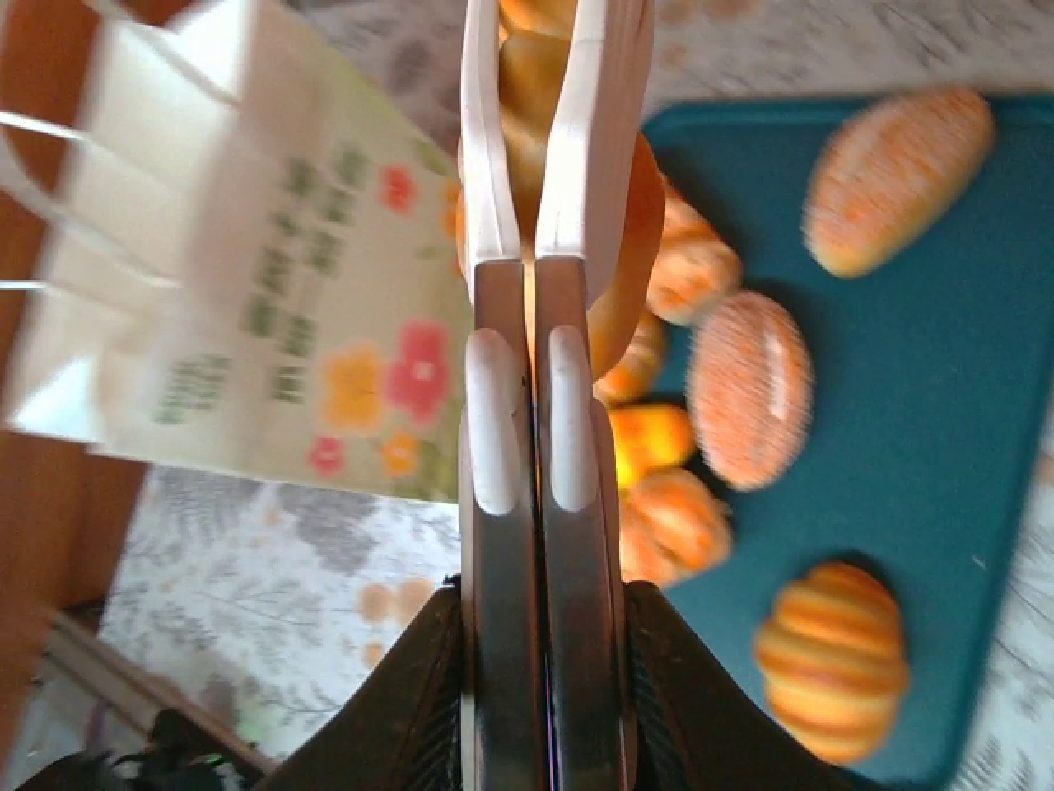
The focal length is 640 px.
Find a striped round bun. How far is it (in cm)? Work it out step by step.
Pixel: (829, 650)
Endpoints: (764, 684), (905, 644)
Span in the image = √((905 - 764)² + (684 - 644)²) = 147 px
Physical span ≈ 6.9 cm
Depth = focal length · physical span / span in the image = 640 · 6.9 / 147 = 30.0 cm
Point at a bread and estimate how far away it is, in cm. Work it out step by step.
Pixel: (891, 172)
Endpoints: (845, 124), (938, 218)
Span in the image = √((938 - 845)² + (218 - 124)²) = 132 px
Physical span ≈ 7.1 cm
Depth = focal length · physical span / span in the image = 640 · 7.1 / 132 = 34.4 cm
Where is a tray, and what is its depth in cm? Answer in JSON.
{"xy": [931, 350], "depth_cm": 34.4}
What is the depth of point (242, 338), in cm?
28.4
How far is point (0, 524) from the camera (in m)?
0.62
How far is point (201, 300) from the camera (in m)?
0.26
